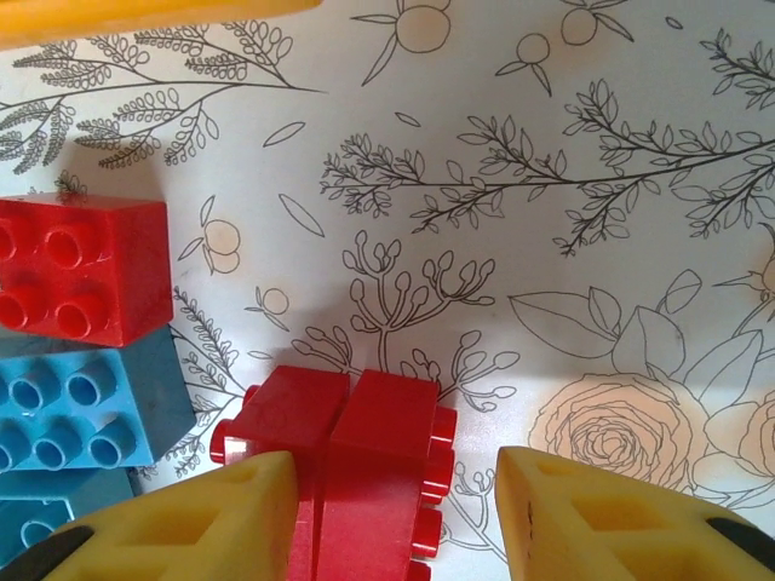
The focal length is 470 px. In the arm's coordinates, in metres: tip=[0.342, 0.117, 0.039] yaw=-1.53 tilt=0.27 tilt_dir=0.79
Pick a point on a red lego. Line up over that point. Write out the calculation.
Red lego: at (85, 259)
Going straight down, the gripper lands at: (397, 470)
Error right in the picture ~ -0.066 m
Error up in the picture ~ 0.041 m
Picture right, in the arm's axes = (cos(yaw), sin(yaw)) = (cos(-1.53), sin(-1.53)) = (0.041, -0.999)
Picture up, in the arm's axes = (-sin(yaw), cos(yaw)) = (0.999, 0.041)
Move = error right * picture right + error up * picture up = -0.066 * (0.041, -0.999) + 0.041 * (0.999, 0.041) = (0.038, 0.068) m
Goal = tip + move = (0.342, 0.117) + (0.038, 0.068) = (0.380, 0.185) m
Distance to move = sqrt(0.038**2 + 0.068**2) = 0.078 m
Lined up before moving (within 0.02 m)? 0.078 >= 0.02, so no
